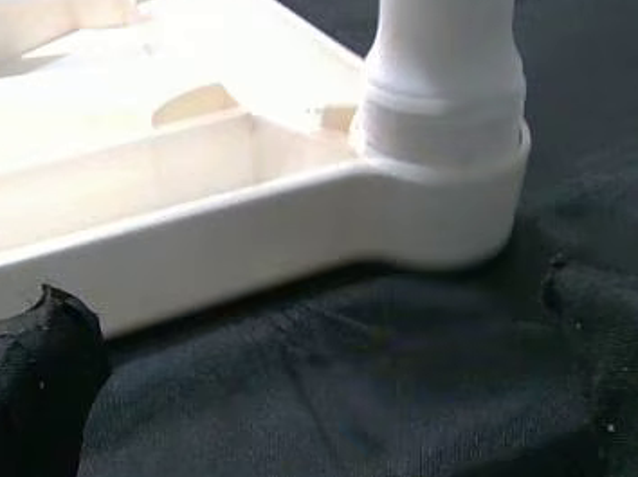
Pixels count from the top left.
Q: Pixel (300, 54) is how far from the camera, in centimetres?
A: 28.2 cm
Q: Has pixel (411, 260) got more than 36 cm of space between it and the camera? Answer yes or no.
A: no
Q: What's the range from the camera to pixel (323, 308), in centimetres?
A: 21.0 cm
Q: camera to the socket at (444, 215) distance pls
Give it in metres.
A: 0.216 m
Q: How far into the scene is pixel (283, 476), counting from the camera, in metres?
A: 0.167 m
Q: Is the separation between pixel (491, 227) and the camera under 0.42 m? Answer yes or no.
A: yes
